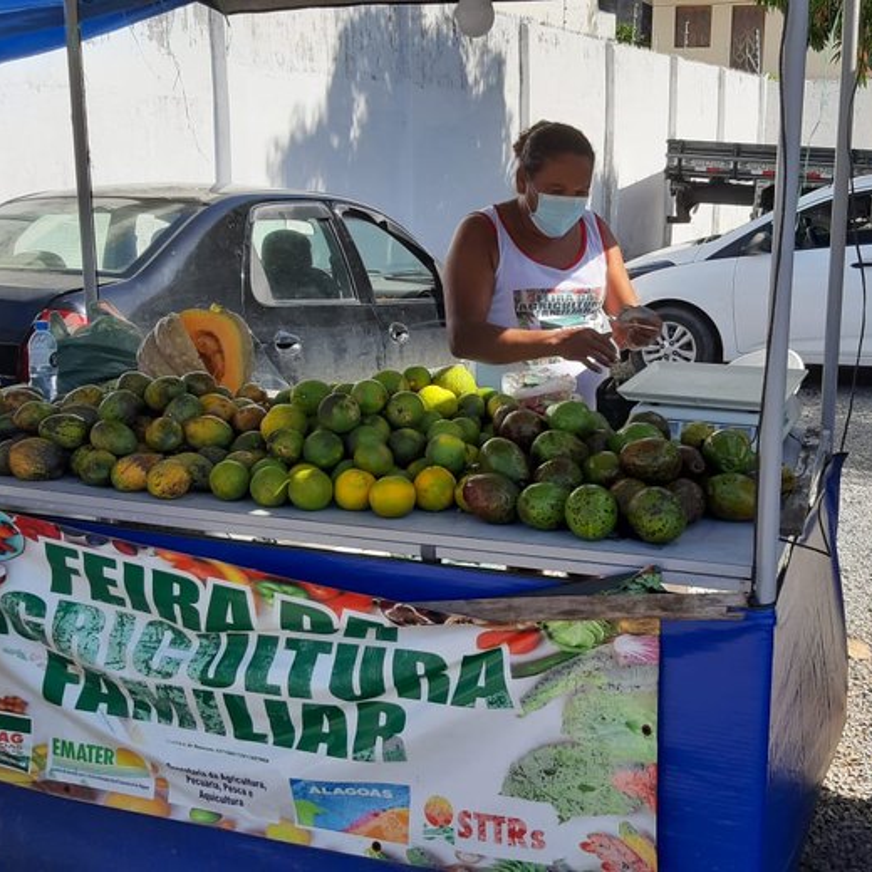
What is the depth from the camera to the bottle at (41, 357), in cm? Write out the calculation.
Opposite edges: (48, 315), (49, 399)
Physical size across the line of sight ~ 26.3 cm
Apparent size = sqrt((49 - 48)**2 + (399 - 315)**2) = 84 px
Focal length ~ 1160 px
Depth = focal length * physical size / apparent size = 1160 * 26.3 / 84 = 363.2 cm
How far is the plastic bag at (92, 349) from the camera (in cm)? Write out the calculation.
Opposite edges: (100, 304), (99, 384)
Physical size across the line of sight ~ 23.4 cm
Apparent size = sqrt((100 - 99)**2 + (384 - 304)**2) = 80 px
Depth = focal length * physical size / apparent size = 1160 * 23.4 / 80 = 339.3 cm
